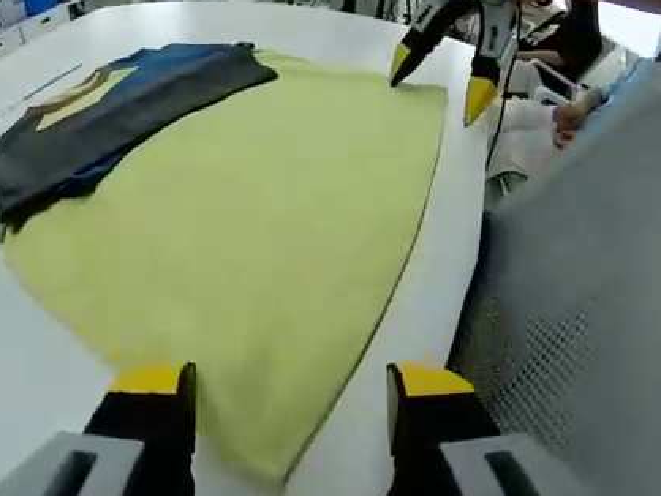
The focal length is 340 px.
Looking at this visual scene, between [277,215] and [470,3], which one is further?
[470,3]

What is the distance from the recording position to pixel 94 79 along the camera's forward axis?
301 mm

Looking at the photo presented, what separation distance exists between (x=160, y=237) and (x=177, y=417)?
12.3 centimetres

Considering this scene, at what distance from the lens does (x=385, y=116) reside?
0.916 ft

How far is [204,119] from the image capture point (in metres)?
0.250

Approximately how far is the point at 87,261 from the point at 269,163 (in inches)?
5.30

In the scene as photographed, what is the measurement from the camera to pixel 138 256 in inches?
6.33

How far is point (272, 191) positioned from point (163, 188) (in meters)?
0.072

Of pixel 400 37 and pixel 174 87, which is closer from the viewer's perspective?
pixel 174 87

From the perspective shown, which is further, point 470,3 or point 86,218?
point 470,3

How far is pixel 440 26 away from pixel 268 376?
1.120 feet

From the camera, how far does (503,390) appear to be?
0.413 feet

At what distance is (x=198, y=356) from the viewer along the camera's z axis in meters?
0.133

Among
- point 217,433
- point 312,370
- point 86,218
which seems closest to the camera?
point 217,433

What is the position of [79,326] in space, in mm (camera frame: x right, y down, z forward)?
(-123, 42, 129)

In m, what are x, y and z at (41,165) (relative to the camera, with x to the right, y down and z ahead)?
(-0.232, -0.064, 0.189)

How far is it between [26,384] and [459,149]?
340 millimetres

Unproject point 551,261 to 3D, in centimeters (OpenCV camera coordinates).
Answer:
(11.2, 0.9, 14.2)

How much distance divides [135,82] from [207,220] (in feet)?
0.800

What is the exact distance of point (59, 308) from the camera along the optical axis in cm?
13.2

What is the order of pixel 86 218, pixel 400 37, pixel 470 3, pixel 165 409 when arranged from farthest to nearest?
pixel 400 37, pixel 470 3, pixel 86 218, pixel 165 409

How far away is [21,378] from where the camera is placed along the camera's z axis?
0.103 metres

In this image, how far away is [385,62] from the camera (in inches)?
14.83
